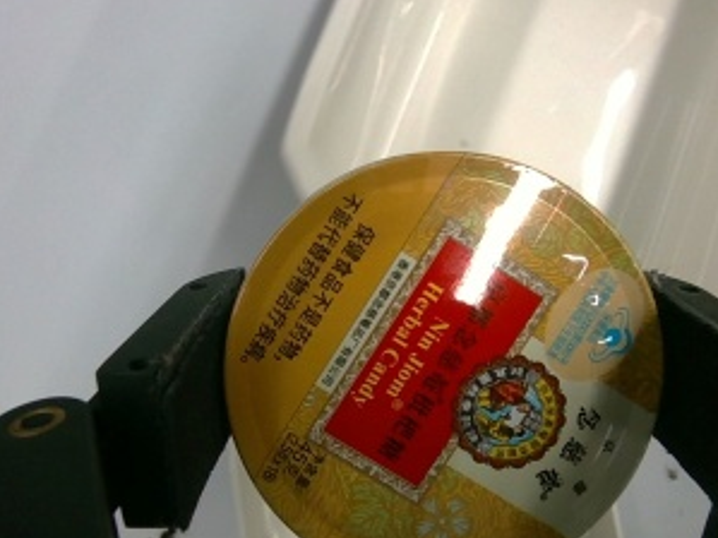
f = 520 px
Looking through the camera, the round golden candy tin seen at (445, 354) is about 8 centimeters away.
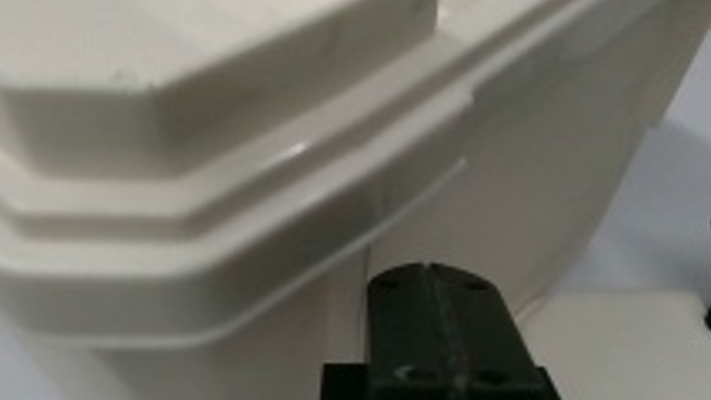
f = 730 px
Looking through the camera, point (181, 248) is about 7 centimeters away.
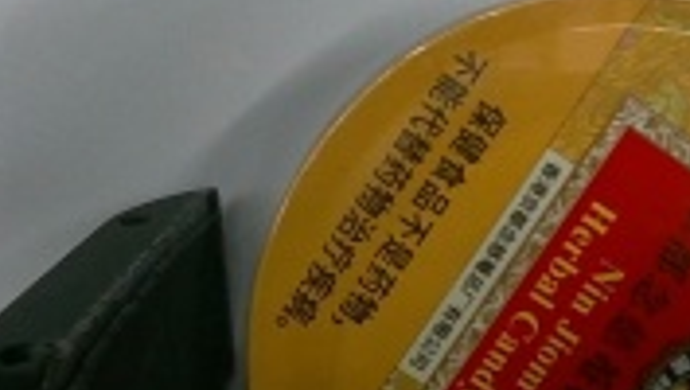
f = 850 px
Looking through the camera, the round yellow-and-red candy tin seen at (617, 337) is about 7 centimeters away.
